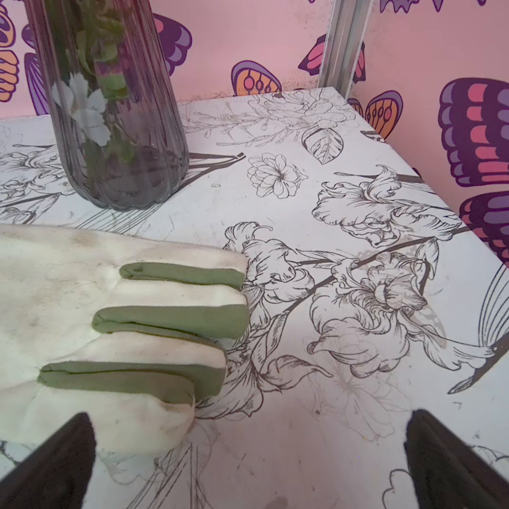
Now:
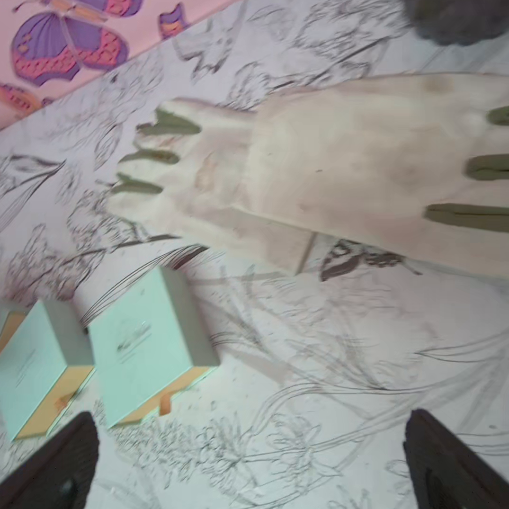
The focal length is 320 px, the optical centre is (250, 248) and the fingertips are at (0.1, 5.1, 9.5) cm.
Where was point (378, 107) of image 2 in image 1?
[17, 253]
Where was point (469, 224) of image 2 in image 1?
[80, 386]
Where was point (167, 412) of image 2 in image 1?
out of view
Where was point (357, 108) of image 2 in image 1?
out of view
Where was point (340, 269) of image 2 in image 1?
out of view
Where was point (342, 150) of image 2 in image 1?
out of view
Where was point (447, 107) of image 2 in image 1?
[88, 260]
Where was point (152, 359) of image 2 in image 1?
out of view
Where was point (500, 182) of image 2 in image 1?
[118, 335]
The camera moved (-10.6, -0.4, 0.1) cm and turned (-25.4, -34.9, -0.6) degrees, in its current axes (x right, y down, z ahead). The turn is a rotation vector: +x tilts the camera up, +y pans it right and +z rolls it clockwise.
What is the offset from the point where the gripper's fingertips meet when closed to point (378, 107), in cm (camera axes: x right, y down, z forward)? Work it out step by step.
Same point in image 1: (17, 253)
Lens distortion: small
With the camera's turn undone = (17, 253) rotated by (25.4, 34.9, 0.6) degrees = (238, 111)
Disparity in x = 238 - 378 = -140 px
Pixels from centre = 238 - 250 = -12 px
Depth = (focal length * move right - pixels from centre * move ahead) / disparity = (320 * (-10.6) - (-12) * 0.1) / (-140) = (-3392 - (-1.2)) / (-140) = -3390.8 / (-140) = 24.2 cm
Right of the camera ~ 9.7 cm
Down from the camera ~ -9.9 cm
From the fingertips = (right, down, depth) - fingertips = (9.7, -9.9, 24.2) - (0.1, 5.1, 9.5) = (9.6, -15.0, 14.7) cm
Would the fingertips close on that exact spot? no
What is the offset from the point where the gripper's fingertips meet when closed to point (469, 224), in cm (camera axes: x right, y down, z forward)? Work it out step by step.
Same point in image 1: (80, 386)
Lens distortion: small
With the camera's turn undone = (80, 386) rotated by (25.4, 34.9, 0.6) degrees = (295, 226)
Disparity in x = 295 - 469 = -174 px
Pixels from centre = 295 - 250 = 45 px
Depth = (focal length * move right - pixels from centre * move ahead) / disparity = (320 * (-10.6) - 45 * 0.1) / (-174) = (-3392 - 4.5) / (-174) = -3396.5 / (-174) = 19.5 cm
Right of the camera ~ 13.4 cm
Down from the camera ~ -1.3 cm
From the fingertips = (right, down, depth) - fingertips = (13.4, -1.3, 19.5) - (0.1, 5.1, 9.5) = (13.3, -6.4, 10.0) cm
Would the fingertips close on that exact spot? no
